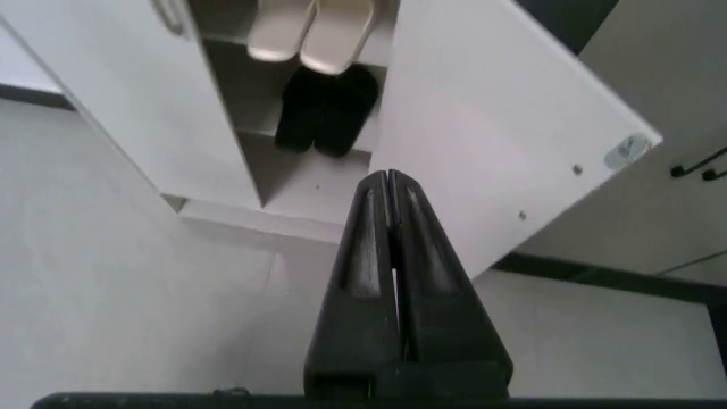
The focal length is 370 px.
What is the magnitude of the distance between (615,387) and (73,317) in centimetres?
124.5

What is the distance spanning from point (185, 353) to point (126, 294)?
203 mm

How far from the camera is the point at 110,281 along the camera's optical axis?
86.6 centimetres

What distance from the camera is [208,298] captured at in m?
0.854

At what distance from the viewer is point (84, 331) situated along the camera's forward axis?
32.20 inches

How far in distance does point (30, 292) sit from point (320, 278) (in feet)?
2.209

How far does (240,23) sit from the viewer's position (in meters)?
0.548

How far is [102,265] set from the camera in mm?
884

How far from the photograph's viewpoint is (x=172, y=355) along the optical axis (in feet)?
2.646

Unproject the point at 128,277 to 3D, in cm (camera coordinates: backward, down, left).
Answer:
(-87.1, 18.0, 55.2)

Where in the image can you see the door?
(487, 125)

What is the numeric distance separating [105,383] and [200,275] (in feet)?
0.939

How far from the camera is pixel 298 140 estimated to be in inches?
26.17

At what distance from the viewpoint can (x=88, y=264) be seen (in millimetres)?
884

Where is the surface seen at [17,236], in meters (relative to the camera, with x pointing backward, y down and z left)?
(-0.913, 0.088, 0.857)
